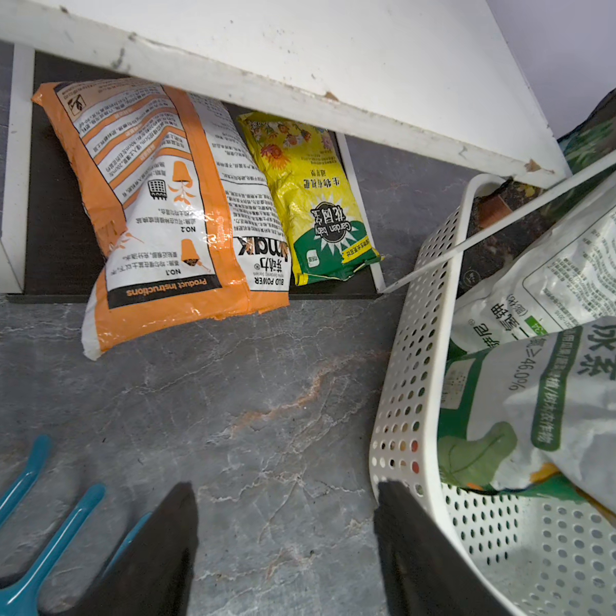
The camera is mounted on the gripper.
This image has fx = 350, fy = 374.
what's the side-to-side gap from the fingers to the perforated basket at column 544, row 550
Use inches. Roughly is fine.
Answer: right: 9 inches
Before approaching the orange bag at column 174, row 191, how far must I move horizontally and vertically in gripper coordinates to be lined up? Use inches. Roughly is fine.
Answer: left: 2 inches, up: 2 inches
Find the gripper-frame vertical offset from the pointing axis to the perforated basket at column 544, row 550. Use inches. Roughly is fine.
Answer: down: 9 inches
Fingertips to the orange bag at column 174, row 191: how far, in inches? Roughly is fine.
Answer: 6 inches
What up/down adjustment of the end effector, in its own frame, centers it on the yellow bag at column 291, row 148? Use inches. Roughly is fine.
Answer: up: 3 inches
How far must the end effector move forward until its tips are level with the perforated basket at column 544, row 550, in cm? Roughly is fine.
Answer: 12 centimetres
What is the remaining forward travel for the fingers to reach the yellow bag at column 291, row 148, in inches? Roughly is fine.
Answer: 10 inches
